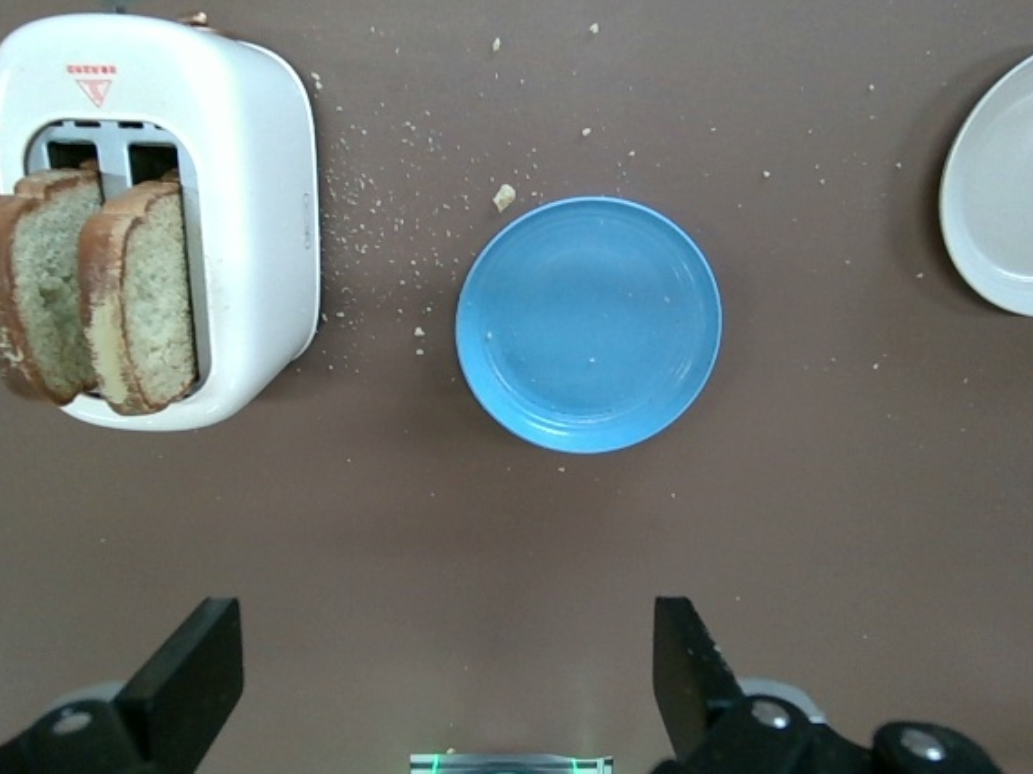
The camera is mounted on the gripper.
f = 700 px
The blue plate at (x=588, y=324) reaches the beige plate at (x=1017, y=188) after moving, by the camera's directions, 30.5 centimeters right, 9.7 centimeters up and 3.6 centimeters back.
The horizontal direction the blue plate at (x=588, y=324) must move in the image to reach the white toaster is left.
